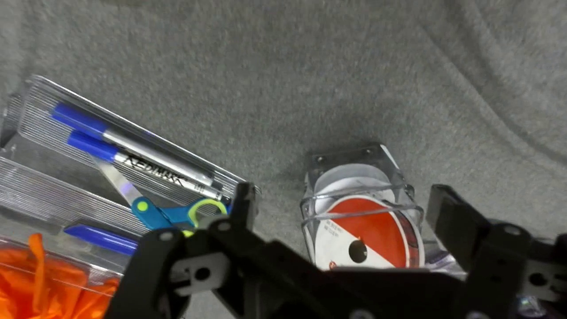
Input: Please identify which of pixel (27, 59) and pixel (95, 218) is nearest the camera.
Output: pixel (27, 59)
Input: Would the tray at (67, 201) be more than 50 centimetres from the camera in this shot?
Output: no
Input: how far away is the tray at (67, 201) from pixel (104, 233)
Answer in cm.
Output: 5.4
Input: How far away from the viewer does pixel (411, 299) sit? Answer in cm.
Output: 8.5
